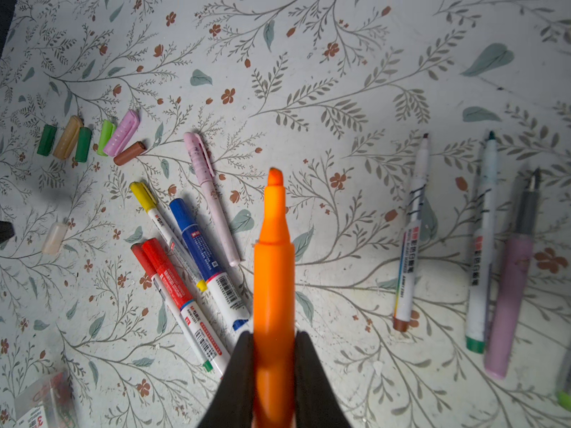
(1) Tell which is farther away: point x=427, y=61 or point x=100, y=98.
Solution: point x=100, y=98
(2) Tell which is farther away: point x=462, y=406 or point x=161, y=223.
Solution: point x=161, y=223
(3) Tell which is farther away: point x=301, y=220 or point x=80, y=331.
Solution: point x=80, y=331
